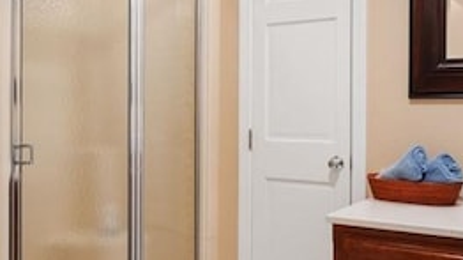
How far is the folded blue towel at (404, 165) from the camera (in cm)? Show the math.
Opposite edges: (384, 178), (422, 146)
Real span ≈ 20.2 cm
Apparent span = √((422 − 384)² + (178 − 146)²) = 50 px
Focal length ≈ 500 px
Depth = focal length × real span / apparent span = 500 × 20.2 / 50 = 202.0 cm
